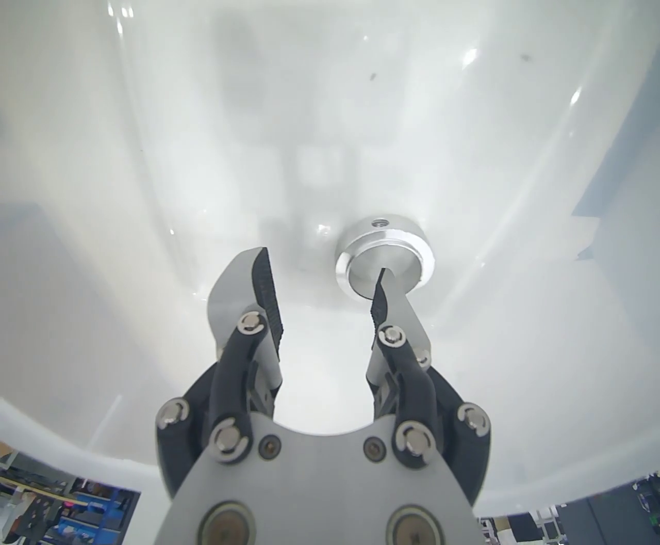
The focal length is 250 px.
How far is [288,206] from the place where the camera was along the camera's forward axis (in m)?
0.117

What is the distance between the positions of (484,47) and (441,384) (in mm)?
114

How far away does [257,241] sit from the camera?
131mm

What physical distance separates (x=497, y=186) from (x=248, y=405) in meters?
0.130

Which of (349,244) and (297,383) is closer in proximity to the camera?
(349,244)

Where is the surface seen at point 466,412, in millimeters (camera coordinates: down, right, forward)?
(40, 42, 70)

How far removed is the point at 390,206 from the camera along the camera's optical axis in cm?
11.5

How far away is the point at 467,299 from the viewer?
0.150 metres

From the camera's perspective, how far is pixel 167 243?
0.135 meters

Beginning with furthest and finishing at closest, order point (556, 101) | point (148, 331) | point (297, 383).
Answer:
point (297, 383) > point (148, 331) > point (556, 101)

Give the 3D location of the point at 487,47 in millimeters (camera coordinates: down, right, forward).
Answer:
(-78, 56, 77)

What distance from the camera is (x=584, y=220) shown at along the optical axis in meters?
0.112

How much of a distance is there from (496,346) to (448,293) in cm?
7.4

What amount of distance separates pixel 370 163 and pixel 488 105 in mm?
47

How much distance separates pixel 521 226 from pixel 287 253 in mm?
119

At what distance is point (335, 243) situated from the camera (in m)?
0.129

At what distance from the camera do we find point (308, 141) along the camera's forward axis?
99mm

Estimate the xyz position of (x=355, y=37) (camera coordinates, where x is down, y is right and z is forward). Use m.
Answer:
(-0.080, 0.011, 0.078)

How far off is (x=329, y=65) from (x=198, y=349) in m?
0.204

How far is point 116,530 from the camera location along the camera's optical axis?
2816 millimetres

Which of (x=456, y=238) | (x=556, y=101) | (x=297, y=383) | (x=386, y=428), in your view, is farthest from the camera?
(x=297, y=383)

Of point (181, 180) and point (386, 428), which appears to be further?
point (181, 180)

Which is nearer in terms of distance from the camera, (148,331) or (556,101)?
(556,101)
